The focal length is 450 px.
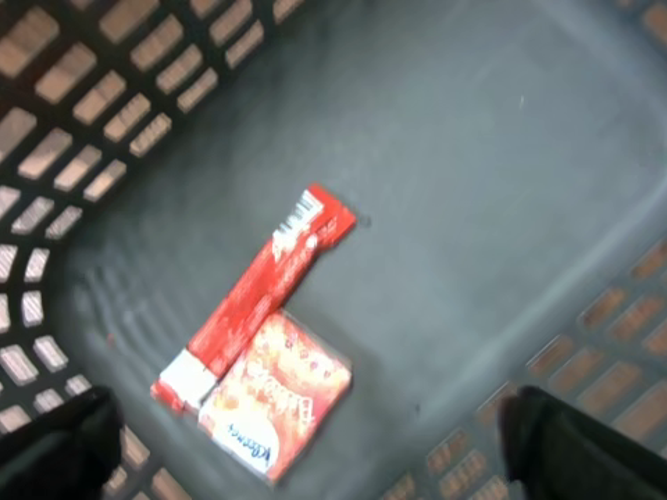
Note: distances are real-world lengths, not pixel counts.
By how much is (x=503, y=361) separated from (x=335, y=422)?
10.0 centimetres

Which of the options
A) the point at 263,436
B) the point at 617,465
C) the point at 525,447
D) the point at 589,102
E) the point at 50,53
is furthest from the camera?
the point at 589,102

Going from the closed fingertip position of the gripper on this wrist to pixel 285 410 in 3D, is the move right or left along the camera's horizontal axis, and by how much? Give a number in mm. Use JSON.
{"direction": "left", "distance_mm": 21}

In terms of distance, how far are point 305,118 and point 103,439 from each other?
21.8 centimetres

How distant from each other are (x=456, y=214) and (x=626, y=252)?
0.302ft

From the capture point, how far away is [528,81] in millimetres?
267

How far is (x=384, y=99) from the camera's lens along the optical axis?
27.0 cm

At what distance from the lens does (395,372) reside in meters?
0.259

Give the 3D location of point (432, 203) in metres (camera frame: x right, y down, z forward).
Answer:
(0.057, -0.027, 0.263)

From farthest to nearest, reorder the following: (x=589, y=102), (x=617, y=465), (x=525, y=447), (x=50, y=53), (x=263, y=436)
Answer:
(x=589, y=102), (x=263, y=436), (x=50, y=53), (x=525, y=447), (x=617, y=465)

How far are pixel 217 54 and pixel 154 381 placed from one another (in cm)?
19.1

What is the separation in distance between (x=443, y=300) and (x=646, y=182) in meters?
0.130

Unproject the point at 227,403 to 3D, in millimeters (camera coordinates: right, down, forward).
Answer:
(-58, 83, 241)

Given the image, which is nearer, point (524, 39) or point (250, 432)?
point (250, 432)

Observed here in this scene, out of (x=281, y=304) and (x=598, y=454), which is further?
(x=281, y=304)

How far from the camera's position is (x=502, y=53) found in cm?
27.0

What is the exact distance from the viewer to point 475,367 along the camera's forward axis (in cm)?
25.5

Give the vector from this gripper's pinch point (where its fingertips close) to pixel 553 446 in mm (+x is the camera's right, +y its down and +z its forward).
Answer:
(45, 2, -12)

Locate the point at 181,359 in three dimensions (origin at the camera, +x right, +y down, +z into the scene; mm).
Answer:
(-87, 62, 254)

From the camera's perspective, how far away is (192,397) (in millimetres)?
250

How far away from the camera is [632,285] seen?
0.233 metres

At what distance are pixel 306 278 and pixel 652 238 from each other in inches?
7.39

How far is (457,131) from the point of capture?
26.6 centimetres

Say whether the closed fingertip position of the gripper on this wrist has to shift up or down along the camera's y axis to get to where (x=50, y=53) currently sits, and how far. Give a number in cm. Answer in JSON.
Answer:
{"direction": "up", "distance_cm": 10.8}

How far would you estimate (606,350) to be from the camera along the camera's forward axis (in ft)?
0.699

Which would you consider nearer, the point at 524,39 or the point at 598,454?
the point at 598,454

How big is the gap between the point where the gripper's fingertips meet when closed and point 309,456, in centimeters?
18.4
